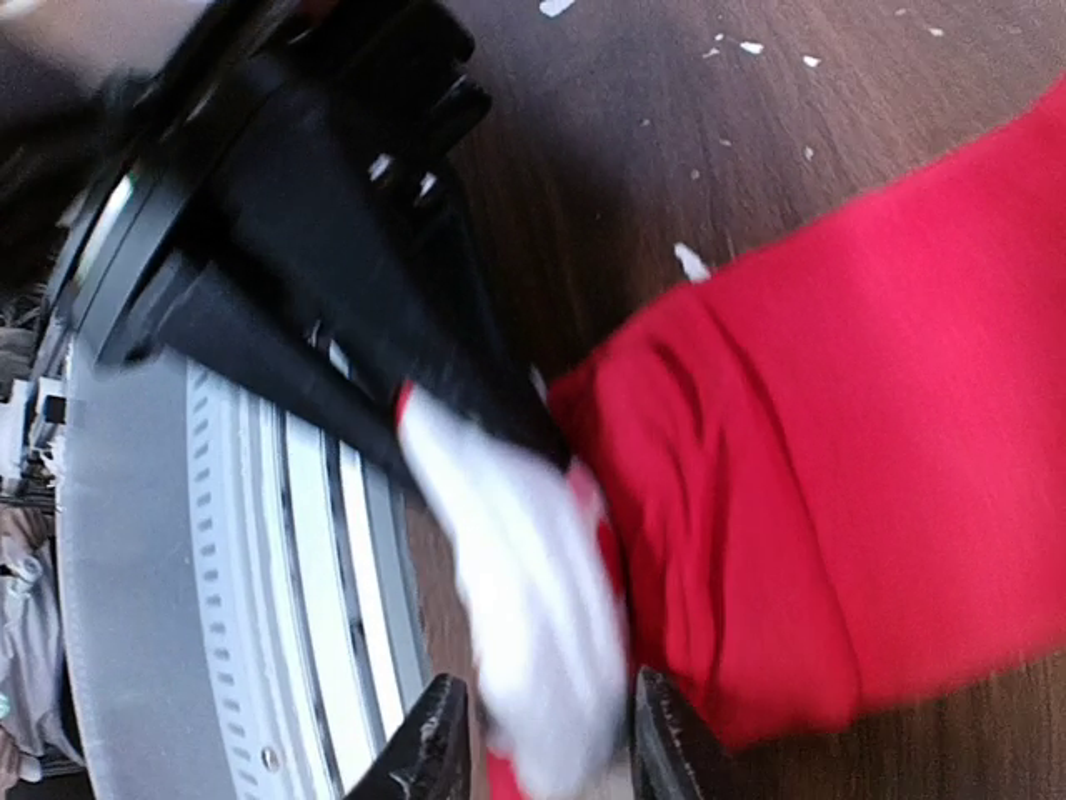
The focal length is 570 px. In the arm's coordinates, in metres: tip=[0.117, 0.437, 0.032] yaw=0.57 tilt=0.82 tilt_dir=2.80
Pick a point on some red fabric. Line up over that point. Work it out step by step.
Red fabric: at (823, 434)
Spot straight below the gripper: (549, 699)
Offset right in the picture ≈ 0.046 m
Offset up in the picture ≈ 0.045 m
Picture right, in the arm's axes = (cos(yaw), sin(yaw)) = (cos(0.57), sin(0.57)) = (0.842, 0.540)
Picture up, in the arm's axes = (-sin(yaw), cos(yaw)) = (-0.540, 0.842)
Move = offset right × picture right + offset up × picture up = 0.046 × (0.842, 0.540) + 0.045 × (-0.540, 0.842) = (0.014, 0.063) m
New position = tip + move = (0.117, 0.437) + (0.014, 0.063) = (0.131, 0.500) m
Length of the move = √(0.014² + 0.063²) = 0.065 m
Lined up to begin with (within 0.02 m)? 0.065 ≥ 0.02, so no
